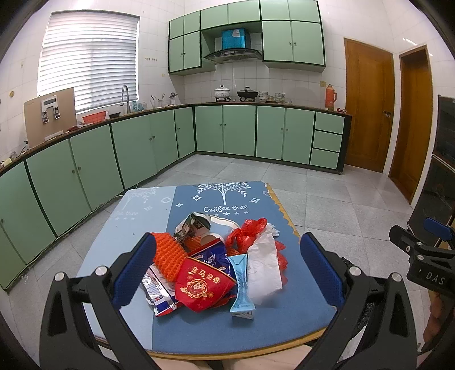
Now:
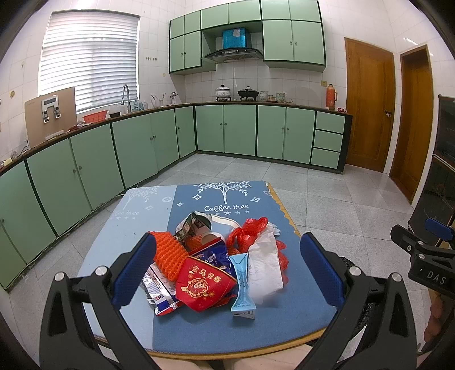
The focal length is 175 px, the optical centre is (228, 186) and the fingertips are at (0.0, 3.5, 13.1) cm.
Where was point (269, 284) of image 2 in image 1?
[268, 284]
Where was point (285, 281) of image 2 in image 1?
[284, 281]
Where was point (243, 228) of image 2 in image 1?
[242, 229]
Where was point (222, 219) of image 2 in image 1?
[221, 219]
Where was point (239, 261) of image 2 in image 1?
[238, 262]
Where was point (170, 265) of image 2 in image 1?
[169, 266]
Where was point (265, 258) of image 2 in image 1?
[264, 259]
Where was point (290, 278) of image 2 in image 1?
[289, 279]
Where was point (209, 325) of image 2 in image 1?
[208, 325]
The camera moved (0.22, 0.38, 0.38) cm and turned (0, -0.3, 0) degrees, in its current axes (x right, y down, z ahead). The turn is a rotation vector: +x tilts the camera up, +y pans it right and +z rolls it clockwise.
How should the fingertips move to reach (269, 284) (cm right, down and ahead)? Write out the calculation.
Match in image 1: (268, 284)
Lens distortion: too large to triangulate
Estimated depth: about 24.5 cm
Right of the camera: about 6.5 cm
Down from the camera: about 15.7 cm
Offset = (right, down, depth) - fingertips = (6.5, 15.7, 24.5) - (0.0, 3.5, 13.1) = (6.5, 12.2, 11.4) cm
Is that point where the fingertips would close? no
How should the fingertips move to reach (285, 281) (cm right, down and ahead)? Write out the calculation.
Match in image 1: (284, 281)
Lens distortion: too large to triangulate
Estimated depth: about 28.1 cm
Right of the camera: about 10.7 cm
Down from the camera: about 17.6 cm
Offset = (right, down, depth) - fingertips = (10.7, 17.6, 28.1) - (0.0, 3.5, 13.1) = (10.7, 14.1, 15.0) cm
Is that point where the fingertips would close? no
